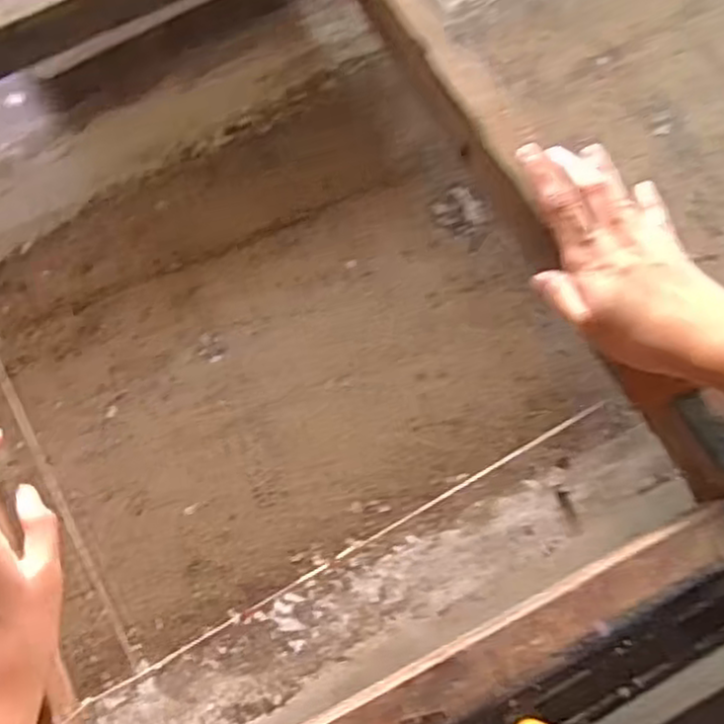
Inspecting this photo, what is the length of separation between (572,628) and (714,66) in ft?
1.294

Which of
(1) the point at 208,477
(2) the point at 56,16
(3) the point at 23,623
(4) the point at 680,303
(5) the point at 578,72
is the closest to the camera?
(3) the point at 23,623

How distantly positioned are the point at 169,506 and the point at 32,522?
0.087 meters

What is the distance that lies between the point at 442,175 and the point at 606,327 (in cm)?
16.4

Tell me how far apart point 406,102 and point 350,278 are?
13.4 cm

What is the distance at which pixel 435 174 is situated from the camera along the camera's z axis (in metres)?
0.498

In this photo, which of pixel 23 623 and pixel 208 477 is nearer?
pixel 23 623

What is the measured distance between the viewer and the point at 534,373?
0.455 metres

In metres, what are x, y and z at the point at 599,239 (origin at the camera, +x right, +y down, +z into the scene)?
(0.121, -0.063, 0.412)

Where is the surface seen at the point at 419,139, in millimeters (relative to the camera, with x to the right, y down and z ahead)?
(33, -144, 502)

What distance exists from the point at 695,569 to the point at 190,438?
10.84 inches

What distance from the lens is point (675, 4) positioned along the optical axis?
56.1 cm

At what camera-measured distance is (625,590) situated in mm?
371

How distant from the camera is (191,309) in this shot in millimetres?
453

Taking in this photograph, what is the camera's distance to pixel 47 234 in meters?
0.463

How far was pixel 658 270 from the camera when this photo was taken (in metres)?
0.397

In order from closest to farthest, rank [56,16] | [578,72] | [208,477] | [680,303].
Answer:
[680,303] → [208,477] → [56,16] → [578,72]

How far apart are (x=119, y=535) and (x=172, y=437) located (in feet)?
0.214

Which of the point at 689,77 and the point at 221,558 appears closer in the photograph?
the point at 221,558

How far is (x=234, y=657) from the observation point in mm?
386

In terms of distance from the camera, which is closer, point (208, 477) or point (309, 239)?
point (208, 477)

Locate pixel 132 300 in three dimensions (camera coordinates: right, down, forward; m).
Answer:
(-0.148, -0.037, 0.451)

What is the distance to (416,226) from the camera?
48.6cm
